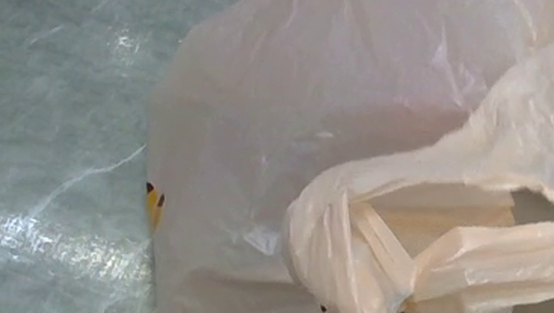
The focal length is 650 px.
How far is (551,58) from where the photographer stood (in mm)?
140

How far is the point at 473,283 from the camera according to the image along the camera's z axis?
11.3 cm

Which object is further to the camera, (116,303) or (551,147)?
(116,303)

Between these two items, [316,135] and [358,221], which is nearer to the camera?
[358,221]

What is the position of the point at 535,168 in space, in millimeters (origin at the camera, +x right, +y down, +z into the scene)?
(52, 2, 125)

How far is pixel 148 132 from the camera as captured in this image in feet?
1.104

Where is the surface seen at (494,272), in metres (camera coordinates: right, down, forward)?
(0.040, 0.021, 0.113)

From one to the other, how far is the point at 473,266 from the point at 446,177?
0.018 m

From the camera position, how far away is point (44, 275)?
317 millimetres

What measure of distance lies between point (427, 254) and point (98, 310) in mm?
234

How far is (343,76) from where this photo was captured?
185 mm

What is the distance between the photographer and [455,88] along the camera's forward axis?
16.3 cm

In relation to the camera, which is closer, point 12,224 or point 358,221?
point 358,221

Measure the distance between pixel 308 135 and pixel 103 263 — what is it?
17.0 centimetres

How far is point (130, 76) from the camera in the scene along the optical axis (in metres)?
0.352

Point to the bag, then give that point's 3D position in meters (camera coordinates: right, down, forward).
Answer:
(370, 109), at (0.026, -0.012, 0.176)

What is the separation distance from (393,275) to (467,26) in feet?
0.270

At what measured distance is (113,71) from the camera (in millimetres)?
351
